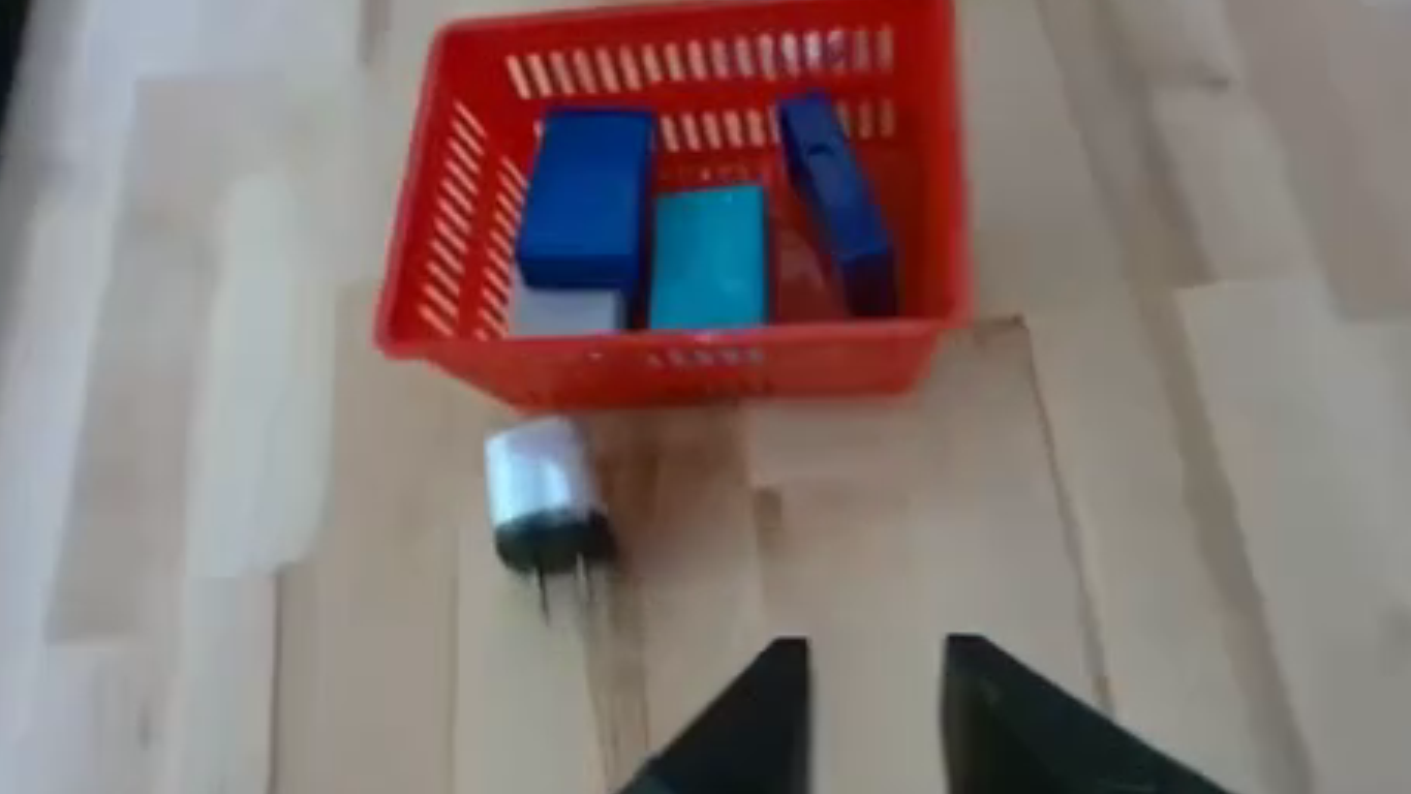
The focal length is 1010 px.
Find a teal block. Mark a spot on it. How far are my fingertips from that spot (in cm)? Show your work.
Where the fingertips would meet: pixel (883, 674), depth ~ 11.0 cm
Teal block: pixel (705, 258), depth ~ 29.8 cm
Forward = object depth - fingertip depth = 29.8 - 11.0 = 18.8 cm
Right of the fingertips ~ -3.5 cm
Down from the fingertips ~ -9.0 cm
Straight-line distance = sqrt(forward**2 + right**2 + down**2) = sqrt(18.8**2 + (-3.5)**2 + (-9.0)**2) = 21.1 cm
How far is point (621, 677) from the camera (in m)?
0.275
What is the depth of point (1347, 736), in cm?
24.9
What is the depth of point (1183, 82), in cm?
32.3
